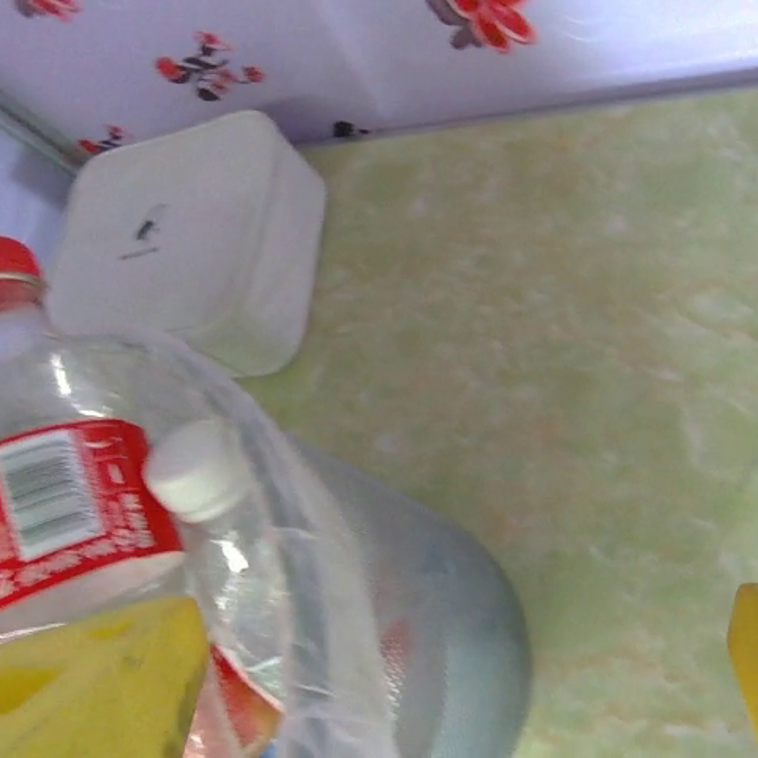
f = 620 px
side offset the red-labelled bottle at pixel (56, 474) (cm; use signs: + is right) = -11.5
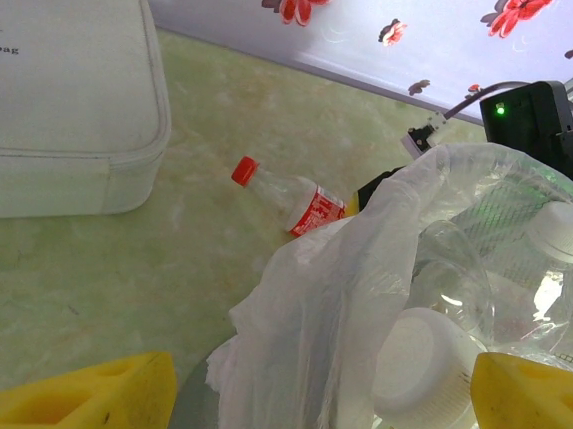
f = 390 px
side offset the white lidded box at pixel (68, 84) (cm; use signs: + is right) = -19.6
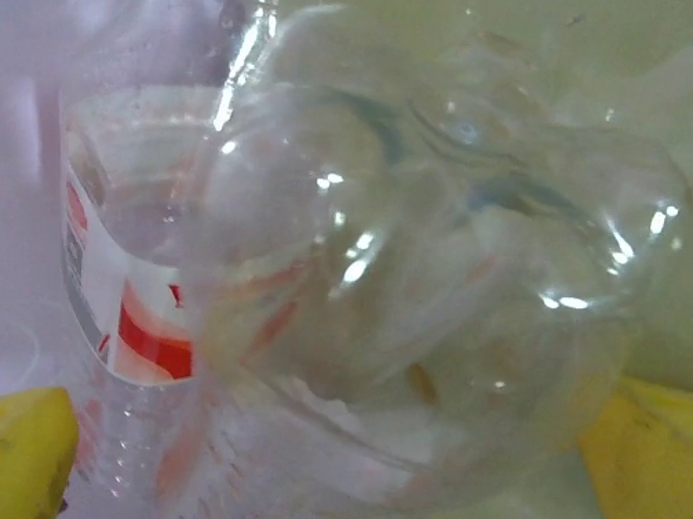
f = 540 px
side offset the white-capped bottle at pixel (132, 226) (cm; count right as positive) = -3.8
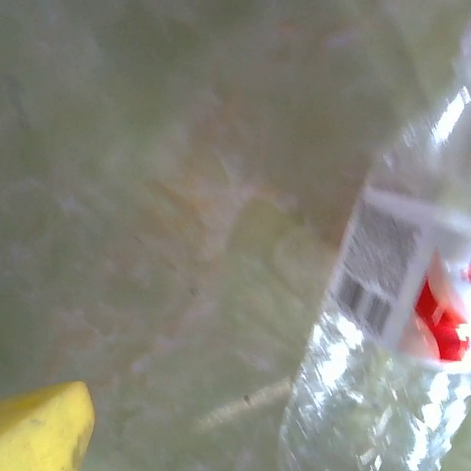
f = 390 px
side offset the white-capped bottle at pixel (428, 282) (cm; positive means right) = 4.8
